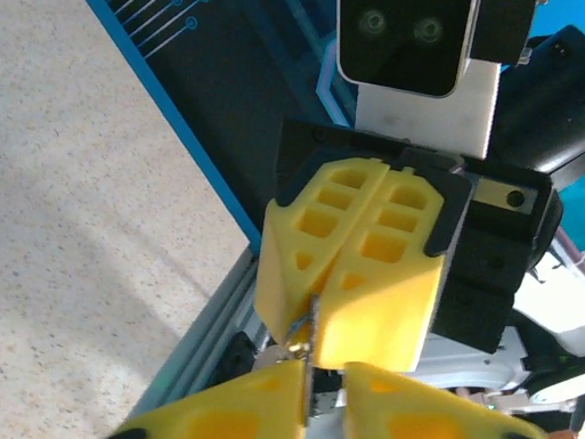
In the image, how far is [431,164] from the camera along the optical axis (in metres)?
0.142

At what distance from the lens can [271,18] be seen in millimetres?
634

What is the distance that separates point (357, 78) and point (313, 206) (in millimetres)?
59

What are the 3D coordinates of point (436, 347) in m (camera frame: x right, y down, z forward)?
(0.140, 0.125, 0.425)

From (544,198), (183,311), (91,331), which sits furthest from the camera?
(183,311)

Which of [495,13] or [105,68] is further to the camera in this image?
[105,68]

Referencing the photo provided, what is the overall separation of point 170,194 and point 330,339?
0.519 m

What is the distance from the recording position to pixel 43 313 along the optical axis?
376 millimetres

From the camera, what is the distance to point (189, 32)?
669 mm

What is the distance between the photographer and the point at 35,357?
35.4 centimetres

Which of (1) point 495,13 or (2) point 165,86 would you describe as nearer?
(1) point 495,13

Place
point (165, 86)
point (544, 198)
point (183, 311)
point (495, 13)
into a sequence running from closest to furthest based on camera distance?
point (495, 13), point (544, 198), point (183, 311), point (165, 86)

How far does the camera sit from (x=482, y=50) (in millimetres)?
136

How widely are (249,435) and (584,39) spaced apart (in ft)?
0.690

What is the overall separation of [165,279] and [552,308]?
1.284 feet

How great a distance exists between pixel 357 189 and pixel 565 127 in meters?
0.122

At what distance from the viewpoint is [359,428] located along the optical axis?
64 mm

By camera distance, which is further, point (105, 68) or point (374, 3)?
point (105, 68)

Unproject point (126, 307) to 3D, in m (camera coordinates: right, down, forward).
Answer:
(-0.165, 0.087, 0.449)

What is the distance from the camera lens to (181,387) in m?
0.465

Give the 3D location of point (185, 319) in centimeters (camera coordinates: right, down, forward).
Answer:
(-12.1, 11.4, 51.3)

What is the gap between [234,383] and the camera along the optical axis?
7.9cm

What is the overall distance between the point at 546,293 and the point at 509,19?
26.0cm
